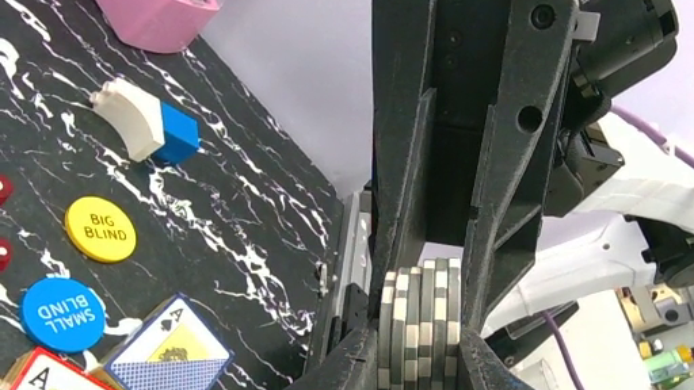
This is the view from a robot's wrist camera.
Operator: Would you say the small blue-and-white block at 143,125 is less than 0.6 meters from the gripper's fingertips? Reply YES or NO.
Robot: YES.
